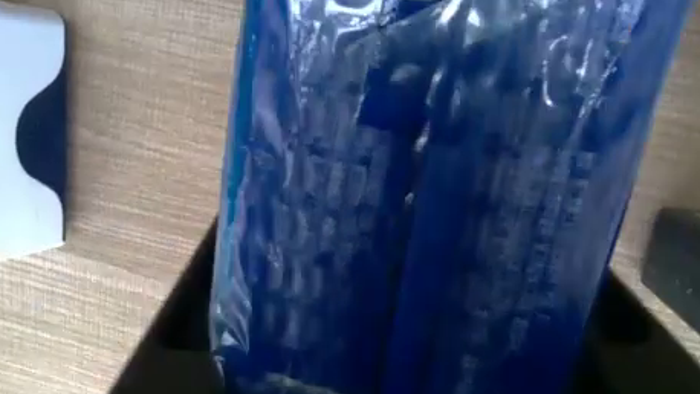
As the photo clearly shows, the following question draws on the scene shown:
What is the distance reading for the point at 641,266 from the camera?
209mm

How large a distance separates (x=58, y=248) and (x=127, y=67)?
0.326ft

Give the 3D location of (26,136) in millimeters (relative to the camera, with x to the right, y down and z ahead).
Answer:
(-136, -25, 208)

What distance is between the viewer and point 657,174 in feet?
0.663

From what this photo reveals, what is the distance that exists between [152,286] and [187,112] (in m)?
0.088

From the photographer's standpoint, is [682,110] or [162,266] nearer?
[682,110]

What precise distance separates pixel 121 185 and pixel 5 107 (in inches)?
2.28

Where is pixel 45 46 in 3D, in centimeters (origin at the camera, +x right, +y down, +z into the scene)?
(-12.8, -6.3, 20.8)

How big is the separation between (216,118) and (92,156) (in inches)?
2.58

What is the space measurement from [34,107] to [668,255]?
260mm

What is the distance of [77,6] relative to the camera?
0.731ft

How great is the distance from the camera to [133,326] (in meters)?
0.250

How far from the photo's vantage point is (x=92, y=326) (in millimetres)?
254

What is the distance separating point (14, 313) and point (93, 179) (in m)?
0.095

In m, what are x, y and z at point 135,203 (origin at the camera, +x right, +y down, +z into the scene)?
(-0.103, 0.003, 0.237)

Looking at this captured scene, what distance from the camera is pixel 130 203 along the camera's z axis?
0.238 meters

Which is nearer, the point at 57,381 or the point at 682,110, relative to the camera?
the point at 682,110

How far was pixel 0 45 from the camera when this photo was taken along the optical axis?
0.189m

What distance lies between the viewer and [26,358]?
0.869 feet

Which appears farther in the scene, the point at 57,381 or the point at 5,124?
the point at 57,381

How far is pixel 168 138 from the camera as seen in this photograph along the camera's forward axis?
22.8cm
